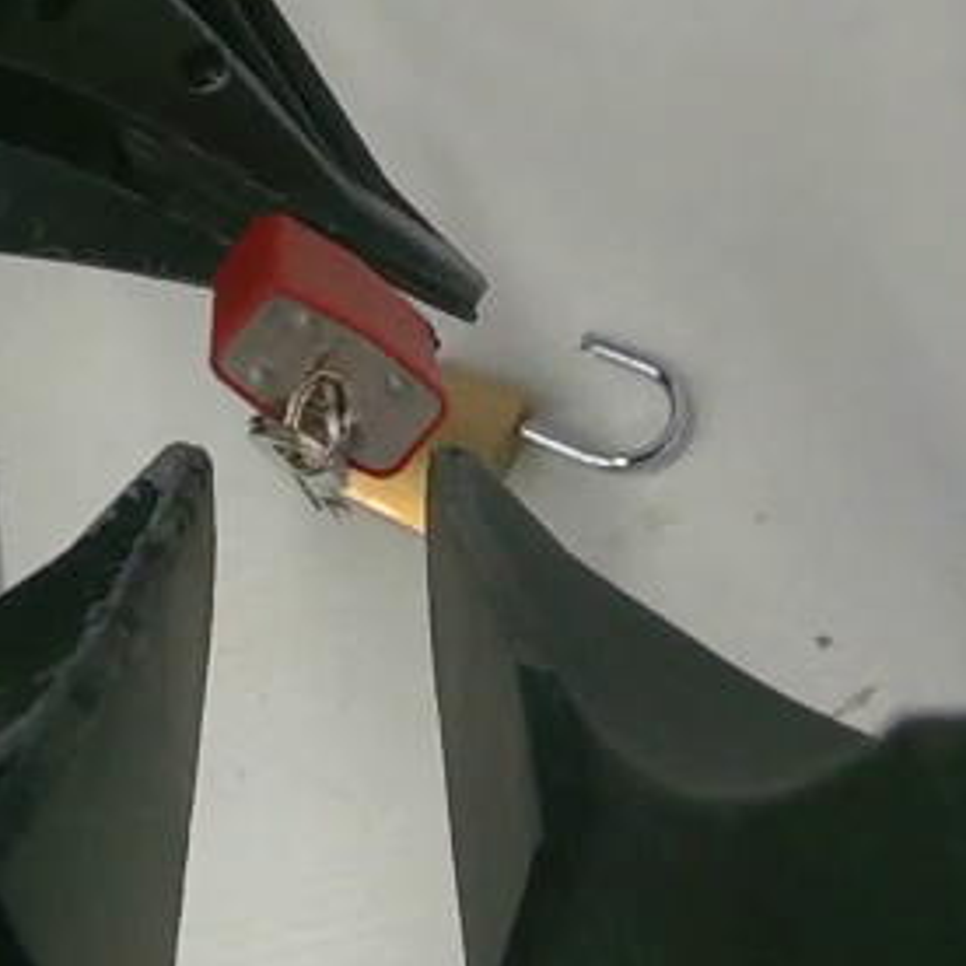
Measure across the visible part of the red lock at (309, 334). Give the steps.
Actual size: about 4.0 cm
Opposite edges: (217, 273), (441, 422)
Size in the image = sqrt((441 - 217)^2 + (422 - 273)^2) = 269 px
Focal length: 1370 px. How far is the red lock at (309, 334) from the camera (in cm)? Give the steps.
Depth = focal length * actual size / size in the image = 1370 * 4.0 / 269 = 20.4 cm
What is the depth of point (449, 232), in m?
0.433
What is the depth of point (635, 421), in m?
0.385
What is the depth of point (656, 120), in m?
0.422
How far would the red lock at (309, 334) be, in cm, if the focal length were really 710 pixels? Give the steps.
Depth = focal length * actual size / size in the image = 710 * 4.0 / 269 = 10.6 cm
